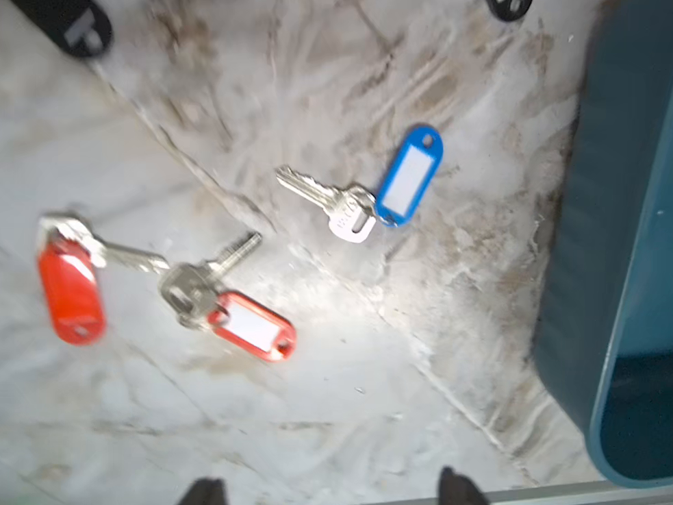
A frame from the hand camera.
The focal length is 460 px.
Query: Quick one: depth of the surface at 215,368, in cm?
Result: roughly 23.9 centimetres
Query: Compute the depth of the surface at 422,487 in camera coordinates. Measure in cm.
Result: roughly 30.1 centimetres
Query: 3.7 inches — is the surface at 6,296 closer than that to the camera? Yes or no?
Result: no
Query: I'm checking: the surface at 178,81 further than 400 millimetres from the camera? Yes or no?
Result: no
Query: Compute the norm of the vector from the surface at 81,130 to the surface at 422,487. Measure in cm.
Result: roughly 27.1 centimetres
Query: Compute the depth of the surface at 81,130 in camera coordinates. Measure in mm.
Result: roughly 189 millimetres
